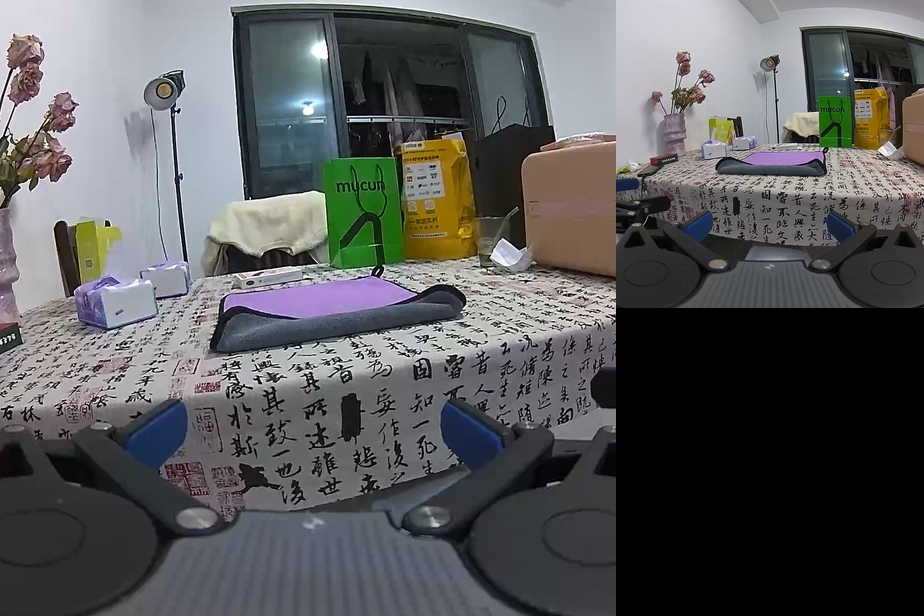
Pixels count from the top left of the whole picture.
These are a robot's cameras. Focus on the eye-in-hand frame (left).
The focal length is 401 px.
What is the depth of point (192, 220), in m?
2.138
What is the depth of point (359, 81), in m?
3.335
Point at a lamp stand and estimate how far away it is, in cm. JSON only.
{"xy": [176, 173], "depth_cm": 196.5}
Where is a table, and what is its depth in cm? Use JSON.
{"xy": [503, 359], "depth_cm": 34.6}
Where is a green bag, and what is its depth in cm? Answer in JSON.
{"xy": [363, 212], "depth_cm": 94.8}
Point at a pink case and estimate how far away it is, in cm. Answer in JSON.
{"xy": [594, 212], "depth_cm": 55.3}
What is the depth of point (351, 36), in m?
2.941
